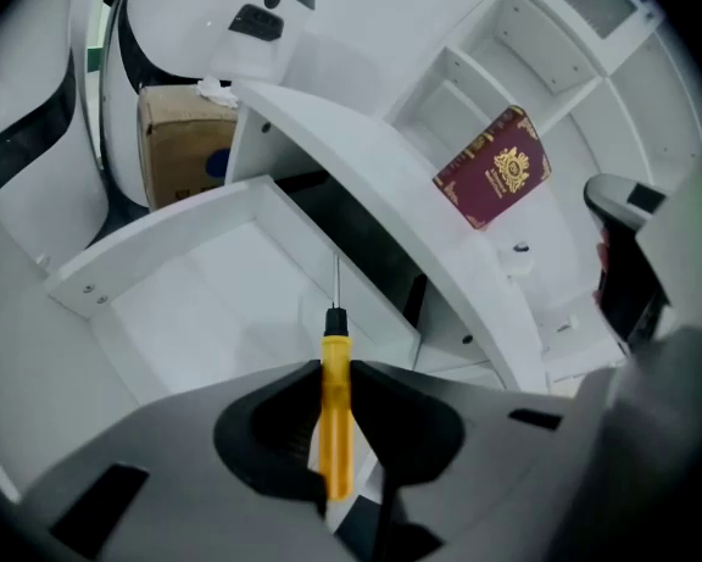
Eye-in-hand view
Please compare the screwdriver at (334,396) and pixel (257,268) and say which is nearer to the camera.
The screwdriver at (334,396).
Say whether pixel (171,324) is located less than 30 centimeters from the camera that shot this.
Yes.
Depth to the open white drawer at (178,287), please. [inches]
6.5 inches.
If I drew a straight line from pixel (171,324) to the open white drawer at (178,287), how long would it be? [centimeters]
4.6 centimeters.
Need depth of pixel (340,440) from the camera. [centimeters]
9.8 centimeters.
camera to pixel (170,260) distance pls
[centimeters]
16.9 centimeters.
